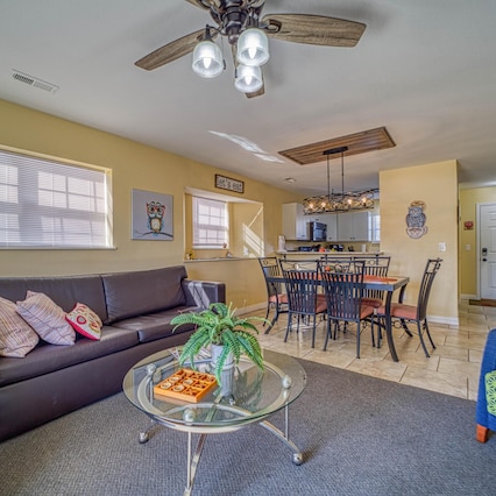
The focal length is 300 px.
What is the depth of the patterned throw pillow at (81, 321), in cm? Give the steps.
Edges: (70, 311), (100, 339)
True size ≈ 32.3 cm
Size in pixels = √((100 - 70)² + (339 - 311)²) = 41 px
Depth = focal length × true size / size in pixels = 300 × 32.3 / 41 = 236.3 cm
